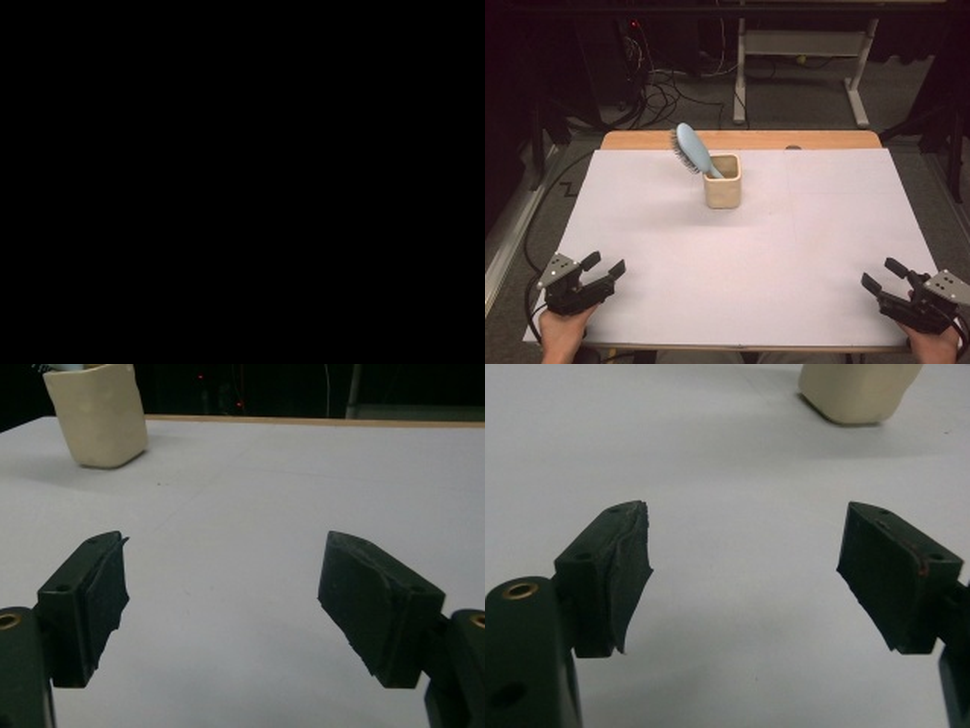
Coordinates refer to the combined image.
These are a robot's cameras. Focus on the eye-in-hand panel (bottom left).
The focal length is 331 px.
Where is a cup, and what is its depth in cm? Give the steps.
Position in the image: (99, 411)
Edges: (60, 420), (141, 402)
Size in the image = √((141 - 60)² + (420 - 402)²) = 83 px
Real size ≈ 9.4 cm
Distance = focal length · real size / size in the image = 331 · 9.4 / 83 = 37.5 cm
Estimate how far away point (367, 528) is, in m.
0.233
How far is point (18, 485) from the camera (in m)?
0.384
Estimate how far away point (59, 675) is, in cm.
7.4
